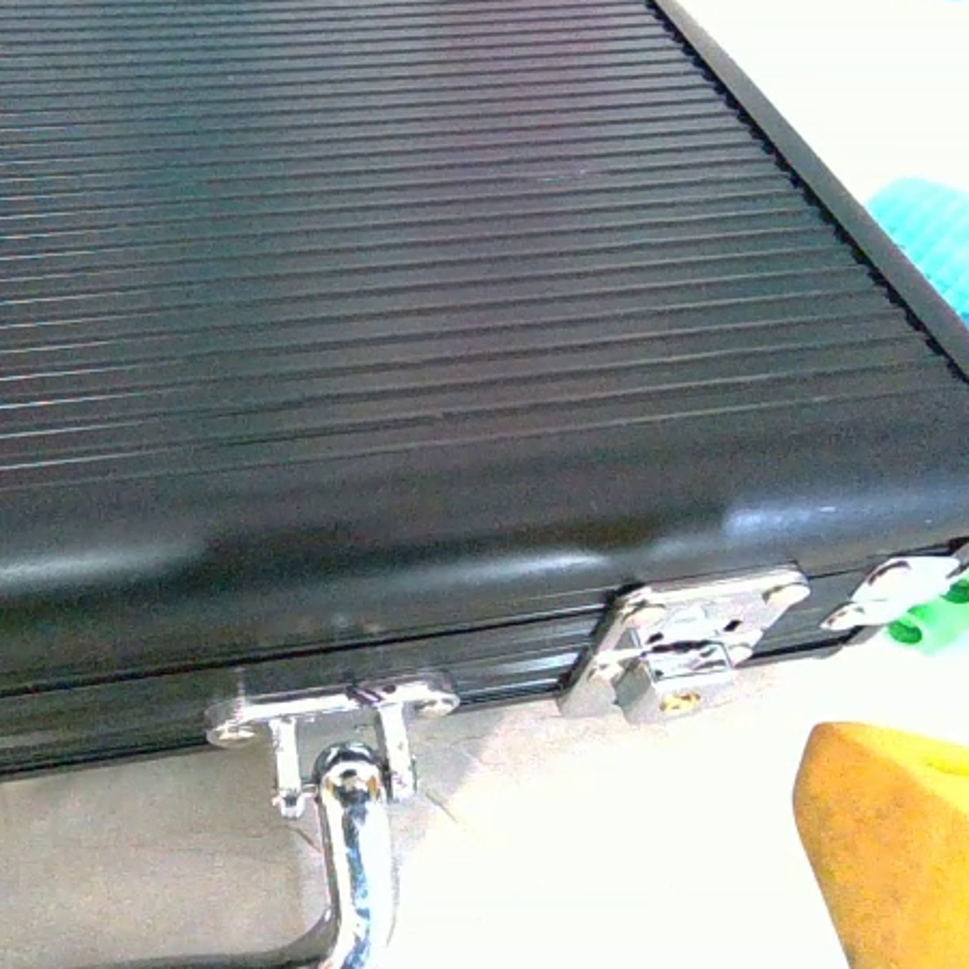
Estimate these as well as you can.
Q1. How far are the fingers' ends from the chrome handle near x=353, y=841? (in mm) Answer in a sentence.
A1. That's about 27 mm.

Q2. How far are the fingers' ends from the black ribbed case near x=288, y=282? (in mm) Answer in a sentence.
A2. That's about 68 mm.

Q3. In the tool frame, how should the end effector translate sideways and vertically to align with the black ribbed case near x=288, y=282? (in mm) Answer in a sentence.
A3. Go 11 mm to the left and 41 mm up.

